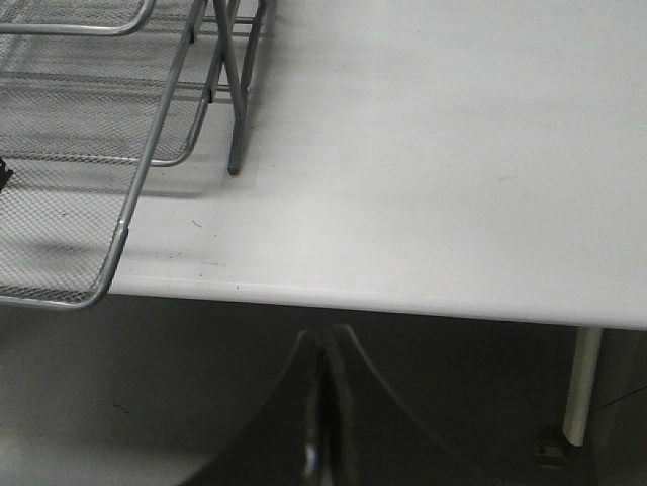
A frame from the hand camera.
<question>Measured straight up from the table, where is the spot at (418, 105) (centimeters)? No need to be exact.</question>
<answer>0 cm</answer>
